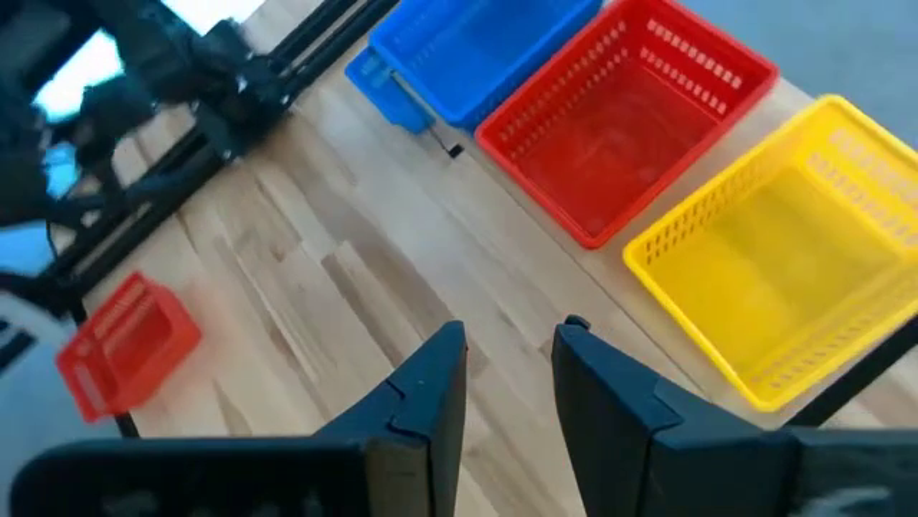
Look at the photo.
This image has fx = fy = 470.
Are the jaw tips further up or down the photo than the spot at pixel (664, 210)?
Down.

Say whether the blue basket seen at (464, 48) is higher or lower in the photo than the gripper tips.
Higher.

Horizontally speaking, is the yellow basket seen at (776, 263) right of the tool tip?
Yes.

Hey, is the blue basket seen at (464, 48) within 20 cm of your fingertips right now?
No.

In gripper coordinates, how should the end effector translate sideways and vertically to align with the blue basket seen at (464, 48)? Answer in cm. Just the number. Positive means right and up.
-1.4, 8.6

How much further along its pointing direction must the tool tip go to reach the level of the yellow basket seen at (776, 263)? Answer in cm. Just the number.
18.1

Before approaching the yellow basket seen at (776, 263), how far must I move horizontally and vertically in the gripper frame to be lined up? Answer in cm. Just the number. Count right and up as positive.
18.8, -5.1

